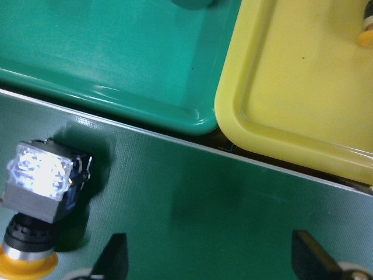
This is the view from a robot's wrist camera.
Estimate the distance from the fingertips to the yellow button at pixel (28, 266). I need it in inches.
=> 4.1 inches
